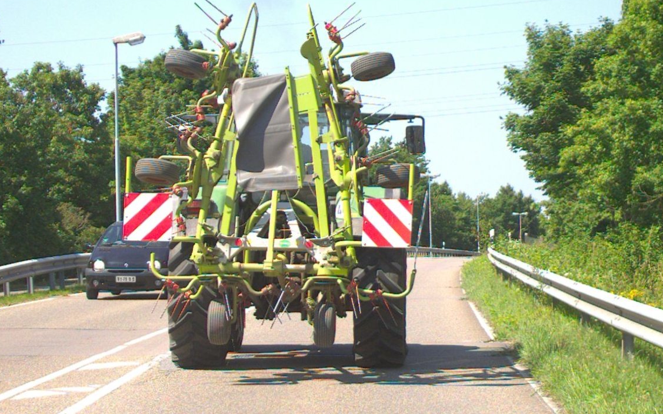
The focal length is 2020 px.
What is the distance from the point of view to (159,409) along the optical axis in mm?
15385

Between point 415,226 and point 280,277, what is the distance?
1.43m

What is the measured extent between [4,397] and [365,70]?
14.7 ft

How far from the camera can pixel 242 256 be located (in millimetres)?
17615

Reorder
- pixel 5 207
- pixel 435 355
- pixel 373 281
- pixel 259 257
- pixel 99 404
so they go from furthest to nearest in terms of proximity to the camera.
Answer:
pixel 5 207 > pixel 435 355 > pixel 259 257 > pixel 373 281 > pixel 99 404

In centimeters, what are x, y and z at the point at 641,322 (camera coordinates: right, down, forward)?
(277, 103, 1803)

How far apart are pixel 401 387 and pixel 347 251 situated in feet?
4.21

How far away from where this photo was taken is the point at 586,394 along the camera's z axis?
15.1 m

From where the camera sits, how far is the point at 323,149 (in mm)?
17552

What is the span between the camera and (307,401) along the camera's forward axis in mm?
16016

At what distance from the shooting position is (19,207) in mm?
59247

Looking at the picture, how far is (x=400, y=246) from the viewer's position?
55.4 ft

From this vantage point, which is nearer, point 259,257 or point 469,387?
point 469,387

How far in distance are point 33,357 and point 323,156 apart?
4.76 m

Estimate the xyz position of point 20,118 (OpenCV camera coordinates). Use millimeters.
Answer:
(-9338, -2635, 60684)

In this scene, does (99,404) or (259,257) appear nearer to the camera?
(99,404)

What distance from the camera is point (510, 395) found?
54.5ft

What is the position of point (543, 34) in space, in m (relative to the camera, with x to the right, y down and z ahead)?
(6.68, -5.38, 63.54)

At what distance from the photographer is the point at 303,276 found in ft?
62.7

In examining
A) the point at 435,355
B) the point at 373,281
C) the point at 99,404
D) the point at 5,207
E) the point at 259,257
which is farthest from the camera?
the point at 5,207

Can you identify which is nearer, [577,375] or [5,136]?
[577,375]

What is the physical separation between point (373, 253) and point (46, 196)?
1764 inches

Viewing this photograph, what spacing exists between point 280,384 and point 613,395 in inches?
152
